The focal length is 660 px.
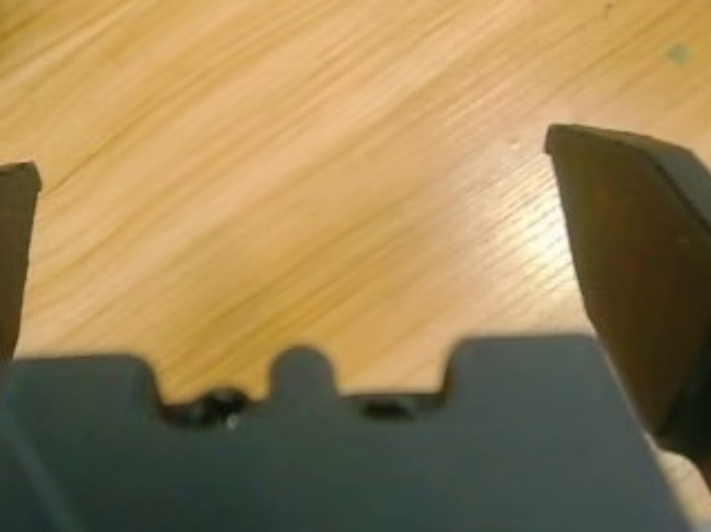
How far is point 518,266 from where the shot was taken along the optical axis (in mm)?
251

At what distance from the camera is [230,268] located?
0.789 ft

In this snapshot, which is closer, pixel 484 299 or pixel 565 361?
pixel 565 361

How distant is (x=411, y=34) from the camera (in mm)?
252

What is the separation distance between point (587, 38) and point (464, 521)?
0.818ft

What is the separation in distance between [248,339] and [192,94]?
0.094 m

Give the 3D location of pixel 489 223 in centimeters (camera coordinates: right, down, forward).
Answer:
(4.9, -1.6, 25.1)

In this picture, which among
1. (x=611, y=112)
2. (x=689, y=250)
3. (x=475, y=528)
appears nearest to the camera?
(x=475, y=528)

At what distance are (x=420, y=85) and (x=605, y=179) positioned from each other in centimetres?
15.6

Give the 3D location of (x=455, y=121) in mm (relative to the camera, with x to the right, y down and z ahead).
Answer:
(38, -55, 252)

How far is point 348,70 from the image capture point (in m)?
0.249

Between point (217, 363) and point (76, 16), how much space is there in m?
0.143

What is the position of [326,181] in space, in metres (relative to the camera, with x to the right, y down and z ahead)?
(-0.011, -0.032, 0.246)

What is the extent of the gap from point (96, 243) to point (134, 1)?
0.312ft

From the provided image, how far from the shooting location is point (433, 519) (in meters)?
0.047

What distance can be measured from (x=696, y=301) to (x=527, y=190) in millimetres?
172

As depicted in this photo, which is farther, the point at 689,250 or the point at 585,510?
the point at 689,250

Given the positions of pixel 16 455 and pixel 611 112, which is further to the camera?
pixel 611 112

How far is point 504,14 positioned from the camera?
10.07 inches

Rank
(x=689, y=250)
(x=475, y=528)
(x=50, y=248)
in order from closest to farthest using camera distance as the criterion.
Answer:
(x=475, y=528) < (x=689, y=250) < (x=50, y=248)

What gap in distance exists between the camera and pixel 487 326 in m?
0.250

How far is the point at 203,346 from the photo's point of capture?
0.781 ft

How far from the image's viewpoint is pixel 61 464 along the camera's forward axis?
1.92 inches
